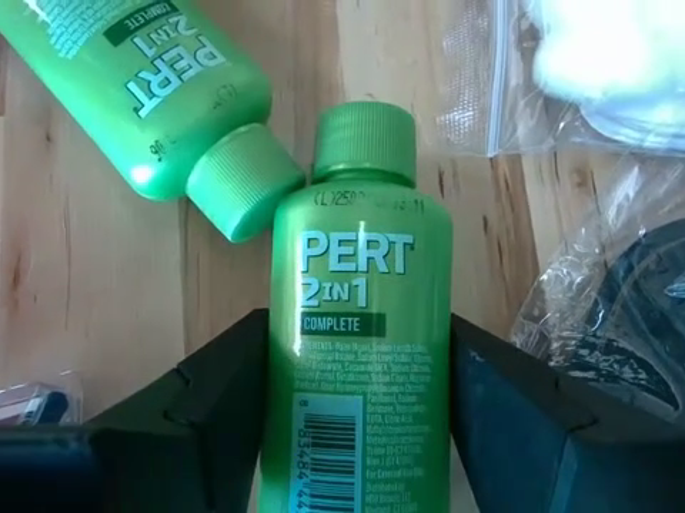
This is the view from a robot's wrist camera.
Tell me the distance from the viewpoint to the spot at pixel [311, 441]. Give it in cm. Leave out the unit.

7.8

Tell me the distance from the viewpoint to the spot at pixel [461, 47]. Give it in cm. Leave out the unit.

11.4

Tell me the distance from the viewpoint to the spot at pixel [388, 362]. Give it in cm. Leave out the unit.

8.0

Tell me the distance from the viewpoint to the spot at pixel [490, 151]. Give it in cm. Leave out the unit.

11.1

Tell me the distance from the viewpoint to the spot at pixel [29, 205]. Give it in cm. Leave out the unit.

9.9

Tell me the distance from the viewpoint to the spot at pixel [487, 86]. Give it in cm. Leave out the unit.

11.2

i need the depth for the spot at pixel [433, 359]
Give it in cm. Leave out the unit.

8.3

